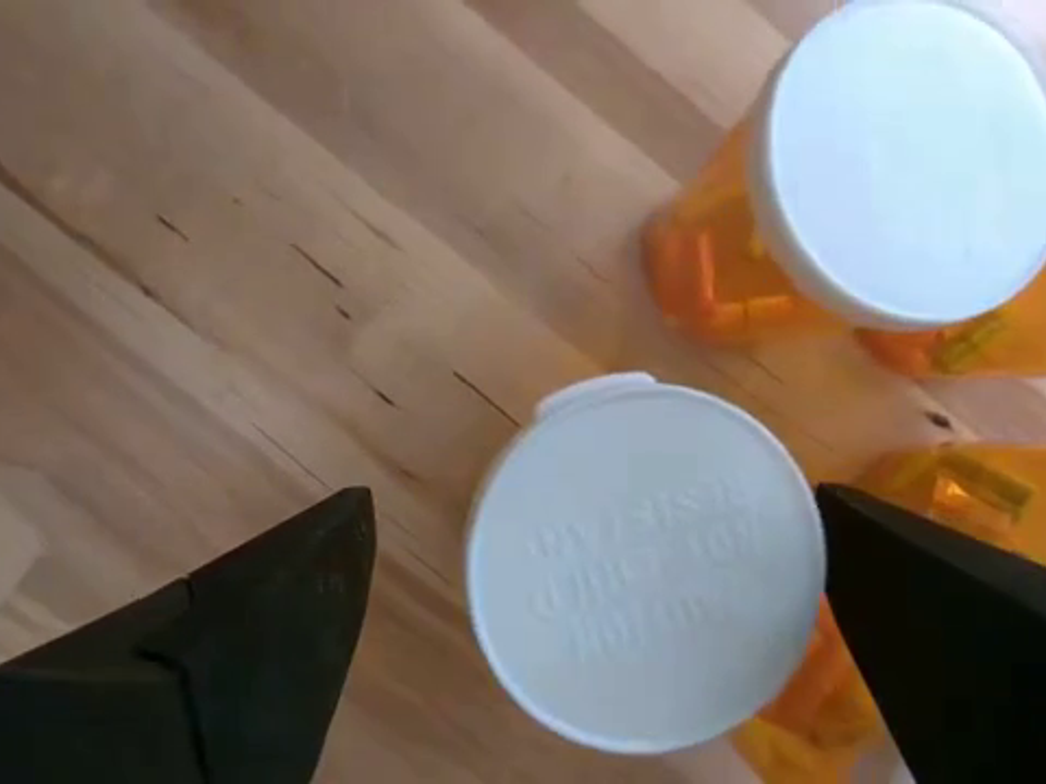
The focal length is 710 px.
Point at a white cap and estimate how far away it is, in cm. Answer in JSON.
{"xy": [646, 545], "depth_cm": 8.9}
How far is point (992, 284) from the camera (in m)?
0.093
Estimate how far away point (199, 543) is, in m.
0.141
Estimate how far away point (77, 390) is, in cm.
13.8
